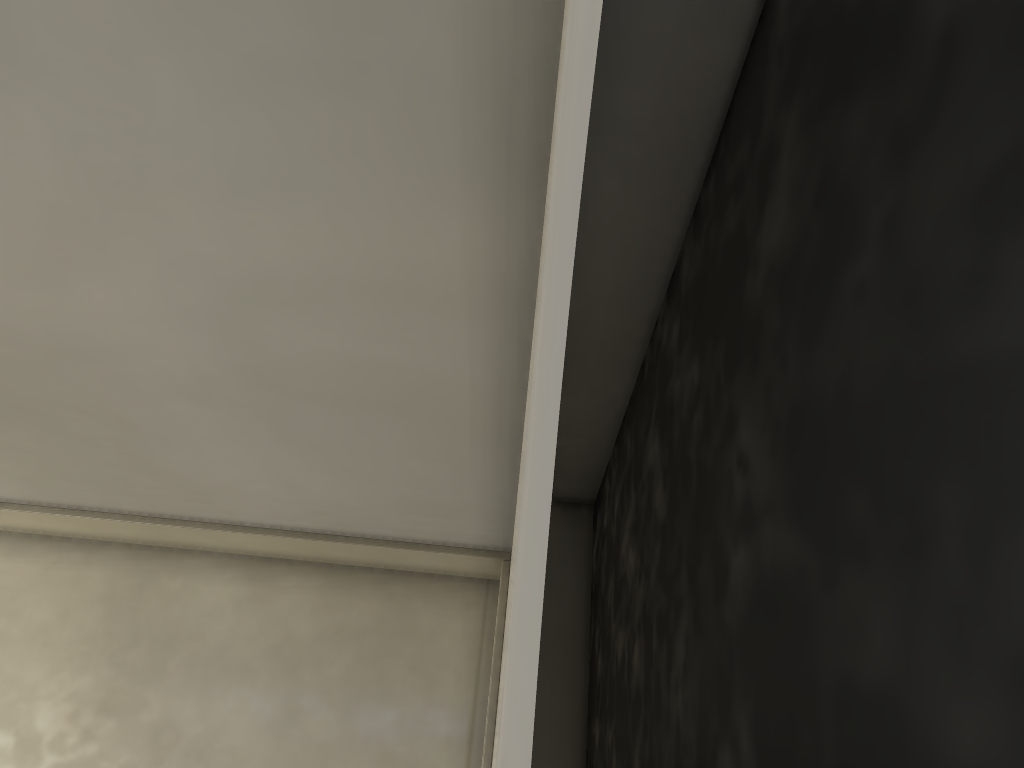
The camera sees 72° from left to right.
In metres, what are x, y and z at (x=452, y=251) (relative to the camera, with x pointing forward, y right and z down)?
(0.379, -0.032, -0.072)

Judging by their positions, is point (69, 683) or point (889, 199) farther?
point (69, 683)

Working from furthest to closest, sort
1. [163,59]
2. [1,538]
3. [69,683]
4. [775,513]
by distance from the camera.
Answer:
[1,538] → [69,683] → [163,59] → [775,513]

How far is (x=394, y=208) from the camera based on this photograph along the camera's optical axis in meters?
0.356

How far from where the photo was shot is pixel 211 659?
79.1cm

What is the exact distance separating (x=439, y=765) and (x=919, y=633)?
2.266ft

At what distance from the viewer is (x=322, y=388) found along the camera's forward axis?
1.695ft

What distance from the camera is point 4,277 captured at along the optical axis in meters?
0.436

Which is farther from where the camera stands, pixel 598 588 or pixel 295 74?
pixel 598 588

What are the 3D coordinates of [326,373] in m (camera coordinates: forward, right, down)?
(0.498, -0.132, -0.007)

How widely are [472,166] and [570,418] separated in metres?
0.424

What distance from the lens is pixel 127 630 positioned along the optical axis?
2.642 ft

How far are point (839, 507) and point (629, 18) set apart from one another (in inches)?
10.80

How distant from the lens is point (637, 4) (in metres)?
0.358

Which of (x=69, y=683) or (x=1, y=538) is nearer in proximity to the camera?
(x=69, y=683)

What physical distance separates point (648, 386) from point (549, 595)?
0.369m

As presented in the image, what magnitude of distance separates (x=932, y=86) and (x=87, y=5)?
11.97 inches

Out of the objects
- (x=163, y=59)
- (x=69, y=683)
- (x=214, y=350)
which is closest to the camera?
(x=163, y=59)

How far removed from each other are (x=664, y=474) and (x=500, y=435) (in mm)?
136

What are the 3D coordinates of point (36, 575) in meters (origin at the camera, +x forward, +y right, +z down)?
(0.835, -0.568, 0.229)

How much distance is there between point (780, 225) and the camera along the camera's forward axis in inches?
11.69

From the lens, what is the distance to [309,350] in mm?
475

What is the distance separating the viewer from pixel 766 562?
10.90 inches
